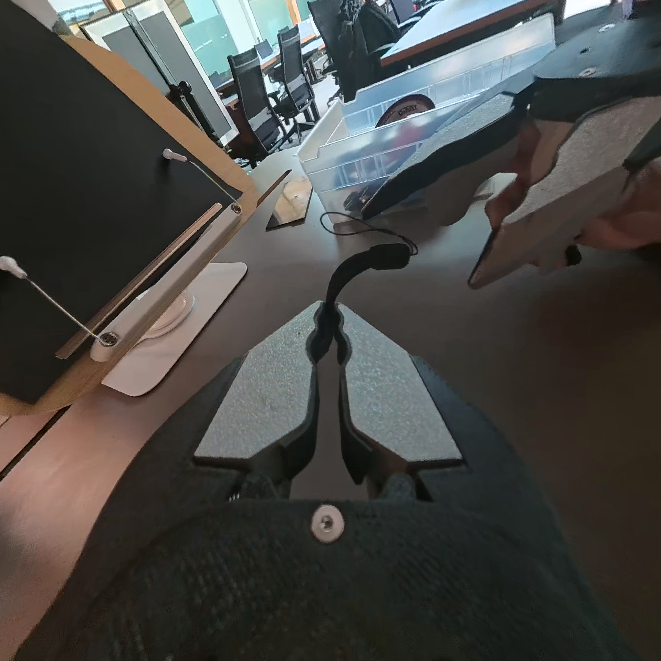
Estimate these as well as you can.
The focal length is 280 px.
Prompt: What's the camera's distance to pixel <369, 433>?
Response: 70 millimetres.

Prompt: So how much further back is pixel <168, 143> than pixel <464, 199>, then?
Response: 122 millimetres.

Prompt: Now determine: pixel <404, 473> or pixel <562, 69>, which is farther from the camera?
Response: Pixel <562, 69>.

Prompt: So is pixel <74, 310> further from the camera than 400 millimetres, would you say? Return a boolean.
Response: False

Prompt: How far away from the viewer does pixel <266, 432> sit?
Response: 70 millimetres.

